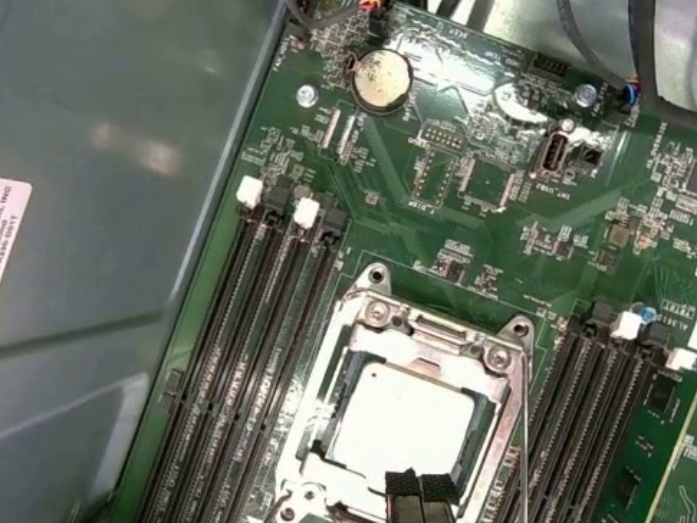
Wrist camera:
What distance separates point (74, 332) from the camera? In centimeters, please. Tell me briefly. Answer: Around 14.7 cm.
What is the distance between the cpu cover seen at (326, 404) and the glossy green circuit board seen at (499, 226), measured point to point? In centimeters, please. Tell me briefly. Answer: roughly 9.0 cm
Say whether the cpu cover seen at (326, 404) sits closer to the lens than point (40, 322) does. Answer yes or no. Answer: no
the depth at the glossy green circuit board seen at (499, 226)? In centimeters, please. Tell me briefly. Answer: I'd estimate 20.3 cm.
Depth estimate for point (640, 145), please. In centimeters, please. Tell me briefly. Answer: About 20.0 cm.
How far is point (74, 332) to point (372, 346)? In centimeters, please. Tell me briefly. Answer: My estimate is 9.6 cm.
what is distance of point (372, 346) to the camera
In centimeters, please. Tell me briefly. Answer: That's 20.1 cm.
